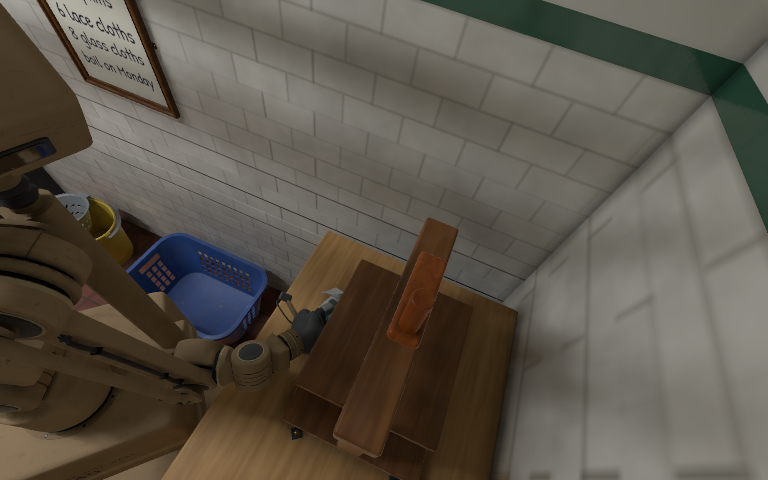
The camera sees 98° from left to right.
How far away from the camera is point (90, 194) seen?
1.857 metres

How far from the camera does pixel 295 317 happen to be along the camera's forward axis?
0.731m

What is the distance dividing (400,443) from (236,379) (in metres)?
0.351

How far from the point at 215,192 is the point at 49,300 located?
1.069 m

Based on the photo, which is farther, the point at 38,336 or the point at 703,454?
the point at 38,336

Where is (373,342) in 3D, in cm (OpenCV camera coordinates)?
(-1.6, 15.8, 51.7)

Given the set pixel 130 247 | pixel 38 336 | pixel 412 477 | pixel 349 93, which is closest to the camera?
pixel 38 336

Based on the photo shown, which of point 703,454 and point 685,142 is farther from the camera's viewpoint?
point 685,142

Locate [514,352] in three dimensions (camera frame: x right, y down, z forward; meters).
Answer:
(0.335, 0.289, 0.861)

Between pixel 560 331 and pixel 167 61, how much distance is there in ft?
3.855

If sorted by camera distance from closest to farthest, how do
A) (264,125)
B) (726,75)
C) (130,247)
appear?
(726,75) < (264,125) < (130,247)

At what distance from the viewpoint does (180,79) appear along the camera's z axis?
93.7cm

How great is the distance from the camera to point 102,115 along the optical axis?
4.015 ft

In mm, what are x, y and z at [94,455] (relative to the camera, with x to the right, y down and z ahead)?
(-572, 426, 663)

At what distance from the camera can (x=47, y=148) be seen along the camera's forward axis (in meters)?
0.317

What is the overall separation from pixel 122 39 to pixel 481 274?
1210 millimetres

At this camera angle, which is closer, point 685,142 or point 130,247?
point 685,142

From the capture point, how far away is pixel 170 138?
1167 mm

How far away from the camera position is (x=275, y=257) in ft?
5.077

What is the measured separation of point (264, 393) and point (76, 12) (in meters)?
1.101

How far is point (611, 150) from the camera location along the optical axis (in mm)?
639

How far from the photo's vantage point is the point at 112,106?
3.799ft

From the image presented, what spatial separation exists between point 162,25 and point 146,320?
710 mm
